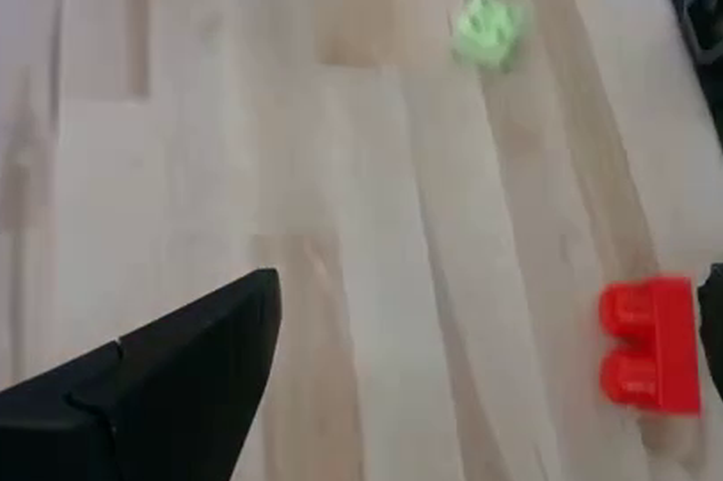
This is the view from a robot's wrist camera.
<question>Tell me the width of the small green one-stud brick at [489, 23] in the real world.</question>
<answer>35 mm</answer>
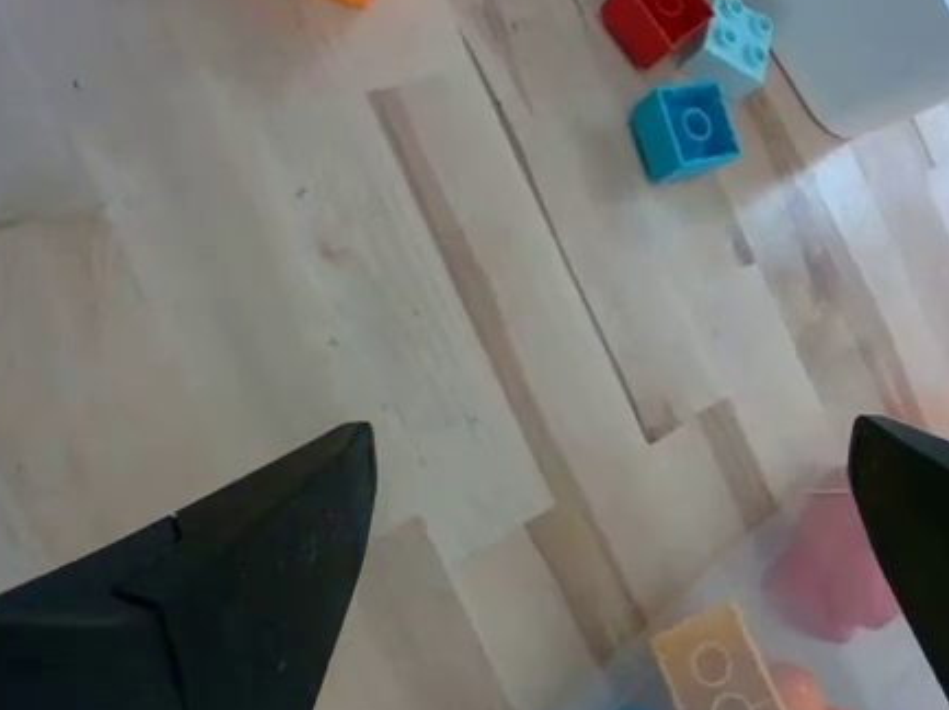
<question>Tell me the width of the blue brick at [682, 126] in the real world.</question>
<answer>38 mm</answer>
